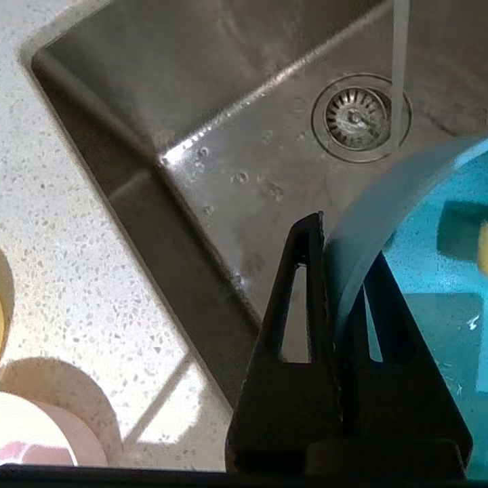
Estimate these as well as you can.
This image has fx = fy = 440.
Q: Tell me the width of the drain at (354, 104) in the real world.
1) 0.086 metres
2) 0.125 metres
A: 1) 0.086 metres
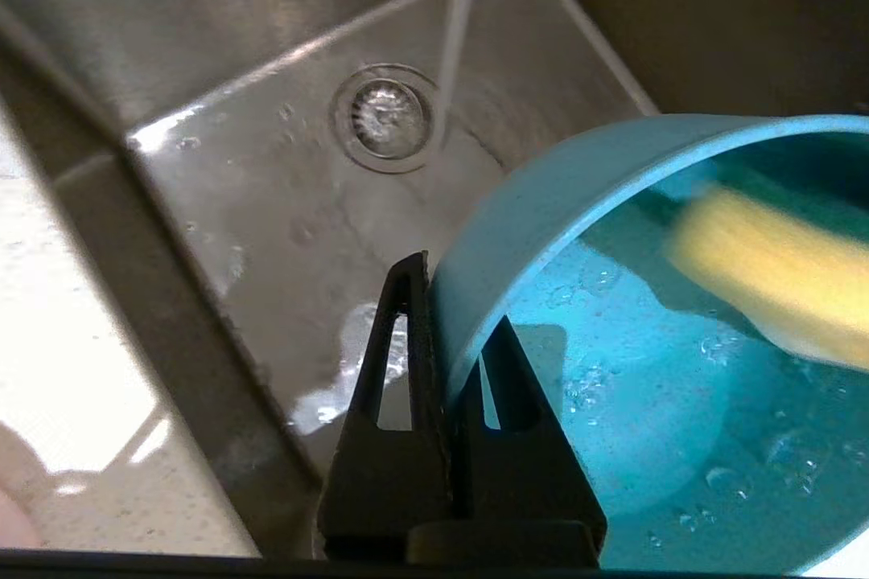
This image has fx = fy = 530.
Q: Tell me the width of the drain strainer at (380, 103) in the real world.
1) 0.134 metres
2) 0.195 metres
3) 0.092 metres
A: 3) 0.092 metres
